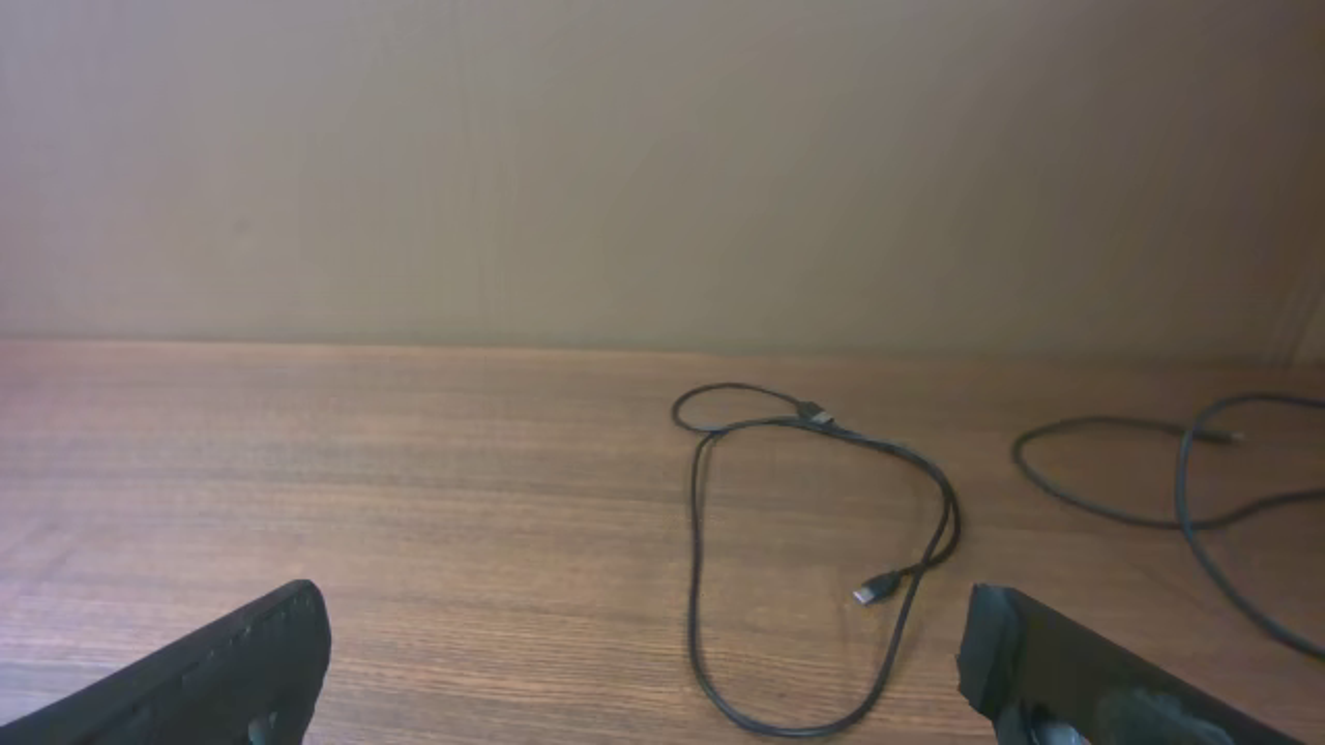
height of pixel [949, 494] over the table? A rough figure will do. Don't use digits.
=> zero centimetres
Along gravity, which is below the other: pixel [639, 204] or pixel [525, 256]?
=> pixel [525, 256]
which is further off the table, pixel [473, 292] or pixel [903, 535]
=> pixel [473, 292]
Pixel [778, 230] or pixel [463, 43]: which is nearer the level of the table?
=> pixel [778, 230]
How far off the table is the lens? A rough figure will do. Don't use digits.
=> twenty-six centimetres
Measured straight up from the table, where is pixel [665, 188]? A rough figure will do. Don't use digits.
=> fifteen centimetres
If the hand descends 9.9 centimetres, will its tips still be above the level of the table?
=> yes
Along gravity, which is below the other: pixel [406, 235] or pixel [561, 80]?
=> pixel [406, 235]
